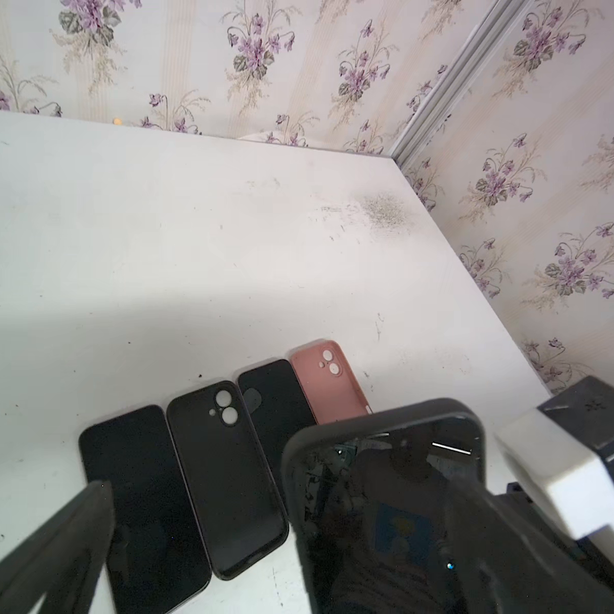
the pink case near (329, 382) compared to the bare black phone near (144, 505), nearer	the bare black phone
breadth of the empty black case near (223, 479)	7.9 centimetres
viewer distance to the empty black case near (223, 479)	32.2 centimetres
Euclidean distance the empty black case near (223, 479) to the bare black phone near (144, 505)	7.0 centimetres
